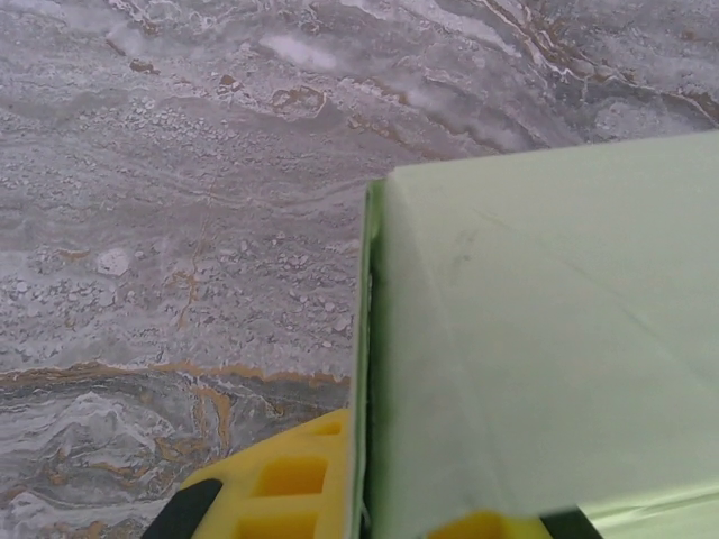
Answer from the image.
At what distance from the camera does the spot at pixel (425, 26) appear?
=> 20.2 cm
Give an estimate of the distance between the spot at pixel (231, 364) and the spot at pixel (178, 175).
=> 7.4 cm
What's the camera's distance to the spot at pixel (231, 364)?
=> 14.8 cm
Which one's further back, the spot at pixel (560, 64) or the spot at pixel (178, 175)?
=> the spot at pixel (560, 64)
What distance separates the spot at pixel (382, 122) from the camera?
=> 18.4 cm
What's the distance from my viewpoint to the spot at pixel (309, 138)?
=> 17.7 cm
